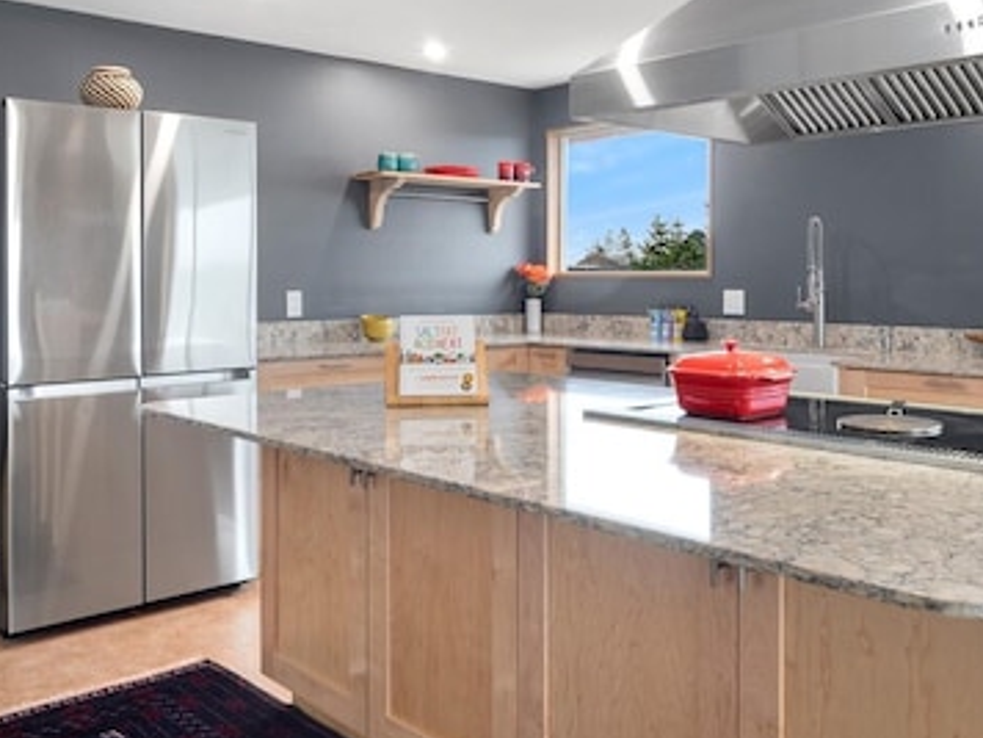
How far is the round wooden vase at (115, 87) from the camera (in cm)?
378.1
